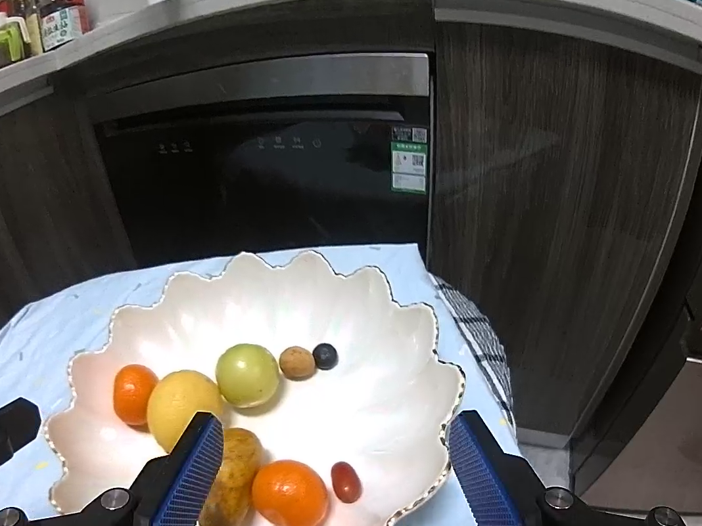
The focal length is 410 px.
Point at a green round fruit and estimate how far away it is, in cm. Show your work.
Pixel: (247, 372)
Endpoints: (243, 343), (251, 406)
Size in pixels = sqrt((251 - 243)**2 + (406 - 343)**2) = 64 px
Actual size ~ 4.6 cm
Depth = focal length * actual size / size in pixels = 410 * 4.6 / 64 = 29.5 cm
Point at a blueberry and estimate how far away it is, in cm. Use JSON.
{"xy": [323, 354], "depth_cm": 32.1}
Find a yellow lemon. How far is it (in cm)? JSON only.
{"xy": [181, 395], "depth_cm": 25.2}
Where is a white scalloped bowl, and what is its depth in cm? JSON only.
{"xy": [378, 413], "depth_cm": 28.1}
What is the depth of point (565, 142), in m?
0.367
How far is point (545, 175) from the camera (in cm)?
40.1
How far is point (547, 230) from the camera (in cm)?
44.3
